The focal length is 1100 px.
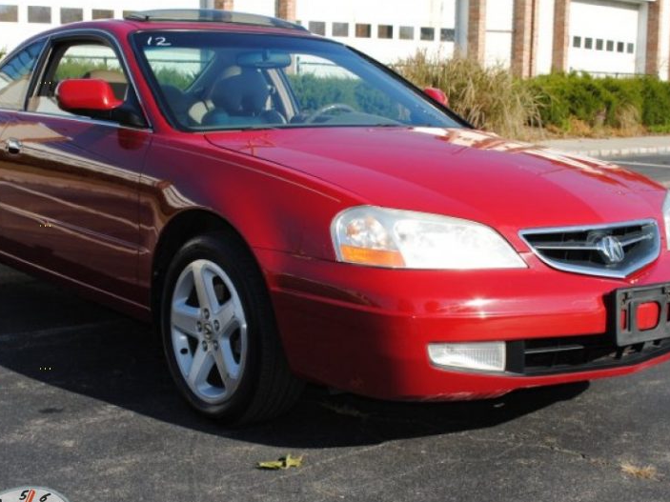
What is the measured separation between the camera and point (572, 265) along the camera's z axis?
3787 mm

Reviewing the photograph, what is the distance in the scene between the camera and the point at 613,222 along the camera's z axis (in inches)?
156

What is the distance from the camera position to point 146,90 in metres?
4.74

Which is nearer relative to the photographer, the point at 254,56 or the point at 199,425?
the point at 199,425

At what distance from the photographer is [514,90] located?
65.0ft

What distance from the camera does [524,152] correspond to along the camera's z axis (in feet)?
15.1

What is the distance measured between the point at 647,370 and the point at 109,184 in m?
2.58

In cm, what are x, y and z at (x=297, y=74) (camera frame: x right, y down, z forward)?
(-18, -85, 533)

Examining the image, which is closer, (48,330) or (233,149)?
(233,149)

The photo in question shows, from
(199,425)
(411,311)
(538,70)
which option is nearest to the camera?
(411,311)

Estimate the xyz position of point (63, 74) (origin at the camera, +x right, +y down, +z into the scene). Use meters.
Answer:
(-1.38, -0.89, 5.54)

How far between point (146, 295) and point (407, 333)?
142 centimetres

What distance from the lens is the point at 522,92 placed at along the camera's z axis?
20021 mm

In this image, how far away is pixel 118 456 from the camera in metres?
3.83

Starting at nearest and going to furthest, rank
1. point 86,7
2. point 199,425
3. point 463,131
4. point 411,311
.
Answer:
point 411,311, point 199,425, point 463,131, point 86,7

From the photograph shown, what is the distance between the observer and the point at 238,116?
4.77 meters

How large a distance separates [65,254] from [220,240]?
1.31m

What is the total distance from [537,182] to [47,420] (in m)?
2.06

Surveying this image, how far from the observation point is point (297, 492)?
3526 mm

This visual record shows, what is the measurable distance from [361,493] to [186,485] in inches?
22.3

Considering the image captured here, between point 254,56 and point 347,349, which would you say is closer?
point 347,349

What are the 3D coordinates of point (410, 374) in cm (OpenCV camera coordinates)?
(24, 40, 360)

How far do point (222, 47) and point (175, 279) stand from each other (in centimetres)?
135
